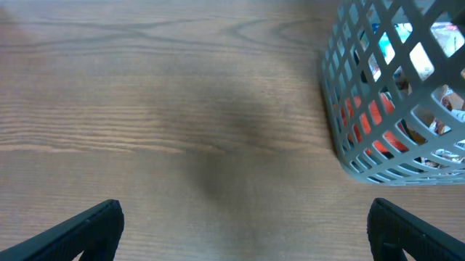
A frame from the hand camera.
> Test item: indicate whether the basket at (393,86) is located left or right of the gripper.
Right
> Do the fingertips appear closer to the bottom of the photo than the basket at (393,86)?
Yes
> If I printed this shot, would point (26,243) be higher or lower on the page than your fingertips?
Lower
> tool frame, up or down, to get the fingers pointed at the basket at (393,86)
Up
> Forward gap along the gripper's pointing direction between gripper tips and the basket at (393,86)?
Approximately 11.2cm
